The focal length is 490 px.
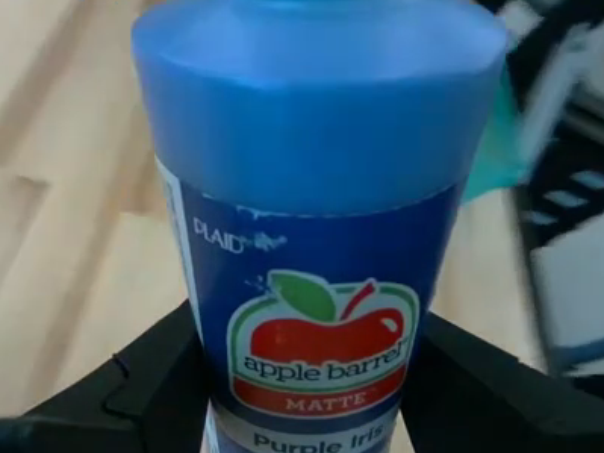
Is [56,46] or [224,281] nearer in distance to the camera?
[224,281]

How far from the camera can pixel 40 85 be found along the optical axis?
0.302 m

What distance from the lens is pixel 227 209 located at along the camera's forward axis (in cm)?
6.0

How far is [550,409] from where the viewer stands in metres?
0.064

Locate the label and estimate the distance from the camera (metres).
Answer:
(220,381), 0.084 metres

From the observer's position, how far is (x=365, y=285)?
0.217 feet

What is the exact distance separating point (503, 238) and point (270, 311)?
0.410m

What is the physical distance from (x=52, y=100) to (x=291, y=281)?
0.297 meters

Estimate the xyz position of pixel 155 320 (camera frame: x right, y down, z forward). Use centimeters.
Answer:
(-8.0, 5.1, 26.0)

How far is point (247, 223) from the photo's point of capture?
0.060 meters

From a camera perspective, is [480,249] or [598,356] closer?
[480,249]

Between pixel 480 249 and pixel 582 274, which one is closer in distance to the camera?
pixel 480 249

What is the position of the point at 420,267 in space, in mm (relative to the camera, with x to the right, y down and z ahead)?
(16, 6, 70)

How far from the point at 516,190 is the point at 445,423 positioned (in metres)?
0.449

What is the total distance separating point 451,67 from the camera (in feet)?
0.179

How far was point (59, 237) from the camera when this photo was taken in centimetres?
25.8

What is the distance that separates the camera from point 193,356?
0.081 m
